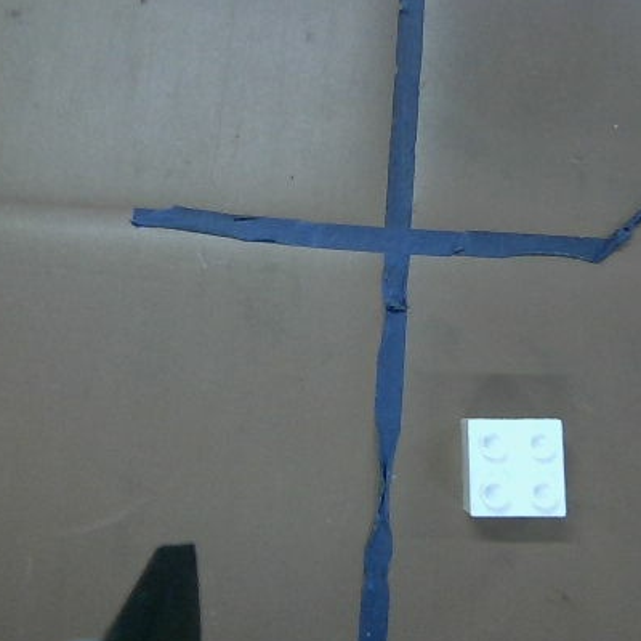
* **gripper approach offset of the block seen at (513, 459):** 0.091 m
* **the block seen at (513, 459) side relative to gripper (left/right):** right
